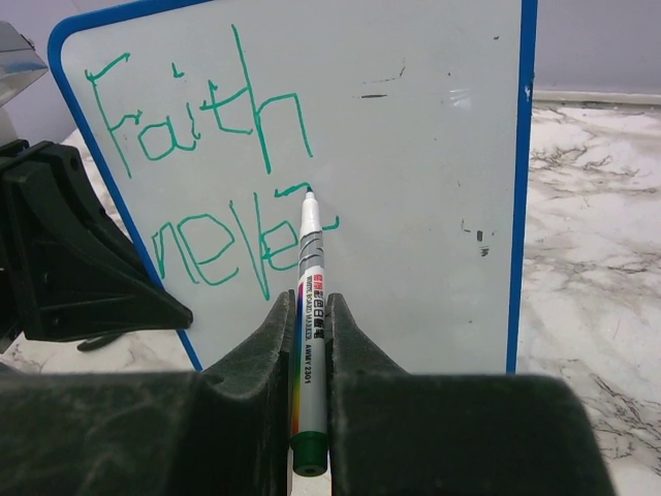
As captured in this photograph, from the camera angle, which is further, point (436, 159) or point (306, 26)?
point (436, 159)

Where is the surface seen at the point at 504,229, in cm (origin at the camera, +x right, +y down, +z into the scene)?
(8.6, -1.1, 20.3)

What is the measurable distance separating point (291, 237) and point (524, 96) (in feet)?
0.420

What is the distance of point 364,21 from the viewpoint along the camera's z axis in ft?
0.530

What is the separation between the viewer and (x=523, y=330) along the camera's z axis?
13.60 inches

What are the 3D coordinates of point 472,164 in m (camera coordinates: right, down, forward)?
(0.064, -0.040, 0.187)

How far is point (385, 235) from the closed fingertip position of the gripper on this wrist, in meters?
0.077

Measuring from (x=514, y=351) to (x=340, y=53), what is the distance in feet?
0.645

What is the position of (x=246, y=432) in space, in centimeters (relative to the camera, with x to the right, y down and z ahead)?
(-1.2, 2.4, 5.3)

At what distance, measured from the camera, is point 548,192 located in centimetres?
42.2

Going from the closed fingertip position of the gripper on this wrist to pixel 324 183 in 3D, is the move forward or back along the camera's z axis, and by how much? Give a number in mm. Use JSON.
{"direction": "forward", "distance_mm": 52}

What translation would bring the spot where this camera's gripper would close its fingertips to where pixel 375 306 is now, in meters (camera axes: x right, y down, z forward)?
(0.030, 0.013, 0.089)

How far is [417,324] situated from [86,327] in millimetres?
194

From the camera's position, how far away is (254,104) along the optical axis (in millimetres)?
184

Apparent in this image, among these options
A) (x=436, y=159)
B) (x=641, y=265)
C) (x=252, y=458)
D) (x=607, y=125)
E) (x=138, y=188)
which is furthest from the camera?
(x=607, y=125)

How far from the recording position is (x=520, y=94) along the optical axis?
0.552 feet

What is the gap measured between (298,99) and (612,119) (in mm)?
452

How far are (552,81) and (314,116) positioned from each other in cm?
47.4

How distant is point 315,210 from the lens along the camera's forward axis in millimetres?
182

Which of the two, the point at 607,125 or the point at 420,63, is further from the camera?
the point at 607,125

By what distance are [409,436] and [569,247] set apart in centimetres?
41.2

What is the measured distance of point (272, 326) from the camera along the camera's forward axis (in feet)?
0.365

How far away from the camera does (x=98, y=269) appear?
218 millimetres

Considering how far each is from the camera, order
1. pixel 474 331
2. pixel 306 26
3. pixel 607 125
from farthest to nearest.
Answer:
pixel 607 125 → pixel 474 331 → pixel 306 26

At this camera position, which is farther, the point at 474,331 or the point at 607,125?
the point at 607,125

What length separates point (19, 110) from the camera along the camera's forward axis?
2.153 feet

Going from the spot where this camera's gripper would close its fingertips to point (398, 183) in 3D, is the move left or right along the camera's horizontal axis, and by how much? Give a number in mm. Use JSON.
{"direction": "right", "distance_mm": 37}
